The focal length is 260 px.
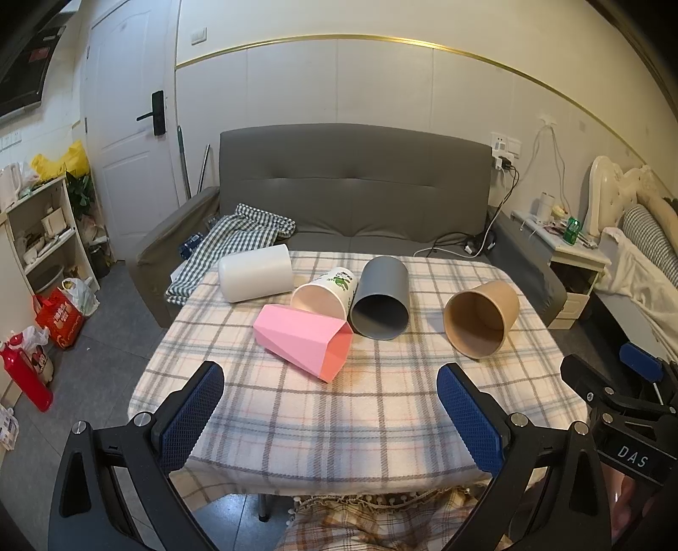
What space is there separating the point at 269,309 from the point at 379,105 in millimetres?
1012

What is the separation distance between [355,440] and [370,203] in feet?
3.00

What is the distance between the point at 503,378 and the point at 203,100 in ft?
4.72

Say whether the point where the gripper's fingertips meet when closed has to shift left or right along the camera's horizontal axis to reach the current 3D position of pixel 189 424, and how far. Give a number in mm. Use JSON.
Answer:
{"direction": "left", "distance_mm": 49}

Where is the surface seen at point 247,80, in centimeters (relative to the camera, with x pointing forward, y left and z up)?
(83.2, 36.4, 92.4)

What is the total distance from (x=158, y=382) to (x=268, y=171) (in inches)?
36.97

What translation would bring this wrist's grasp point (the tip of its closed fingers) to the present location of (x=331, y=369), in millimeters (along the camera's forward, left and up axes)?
(129, -2, -47)

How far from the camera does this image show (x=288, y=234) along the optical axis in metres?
0.99

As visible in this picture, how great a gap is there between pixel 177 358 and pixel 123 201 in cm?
163.2

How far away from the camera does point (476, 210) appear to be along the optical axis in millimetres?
928

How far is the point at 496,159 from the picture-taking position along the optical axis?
0.84m

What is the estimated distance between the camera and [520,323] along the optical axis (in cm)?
33.8

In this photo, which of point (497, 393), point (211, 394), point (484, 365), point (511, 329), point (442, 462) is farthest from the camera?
point (511, 329)

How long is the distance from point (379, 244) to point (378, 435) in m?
0.84

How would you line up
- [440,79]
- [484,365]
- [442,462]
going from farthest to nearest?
[440,79] → [484,365] → [442,462]

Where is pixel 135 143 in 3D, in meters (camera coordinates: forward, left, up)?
(1.003, 1.117, 0.844)

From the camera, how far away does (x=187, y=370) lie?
0.27 m

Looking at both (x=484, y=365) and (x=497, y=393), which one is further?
(x=484, y=365)

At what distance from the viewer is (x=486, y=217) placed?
3.065 feet

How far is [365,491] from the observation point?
180mm

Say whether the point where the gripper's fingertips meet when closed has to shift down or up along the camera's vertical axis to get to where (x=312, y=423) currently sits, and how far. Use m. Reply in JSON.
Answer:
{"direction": "down", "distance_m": 0.094}

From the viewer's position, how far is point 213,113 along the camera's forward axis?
926mm

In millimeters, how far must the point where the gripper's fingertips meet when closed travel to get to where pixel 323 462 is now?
135

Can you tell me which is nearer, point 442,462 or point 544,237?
point 442,462

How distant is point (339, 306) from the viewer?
0.959 feet

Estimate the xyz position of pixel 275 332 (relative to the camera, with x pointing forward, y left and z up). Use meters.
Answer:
(0.265, 0.057, -0.044)

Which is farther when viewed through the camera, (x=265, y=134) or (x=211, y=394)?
(x=265, y=134)
